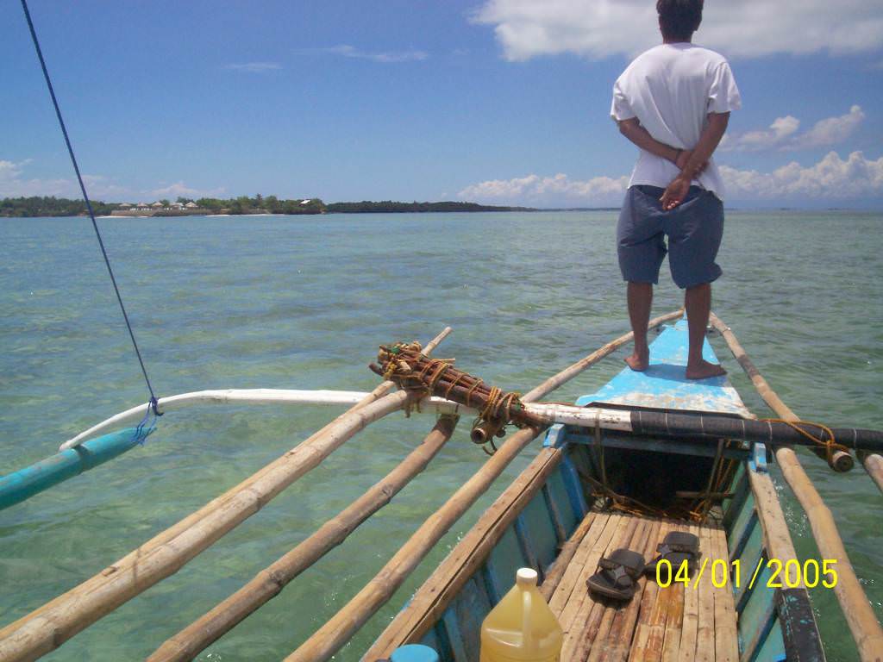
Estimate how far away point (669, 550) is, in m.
3.176
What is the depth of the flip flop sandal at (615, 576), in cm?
293.6
